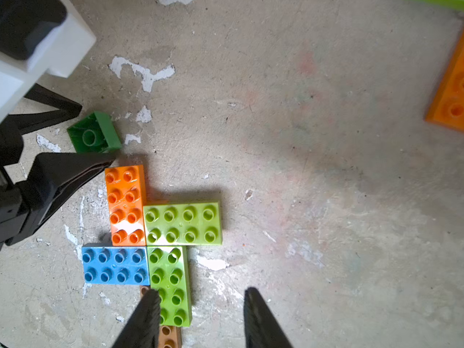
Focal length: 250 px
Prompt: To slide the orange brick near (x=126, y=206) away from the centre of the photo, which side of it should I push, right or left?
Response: right

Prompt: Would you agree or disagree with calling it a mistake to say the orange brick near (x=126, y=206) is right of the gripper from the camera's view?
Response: agree

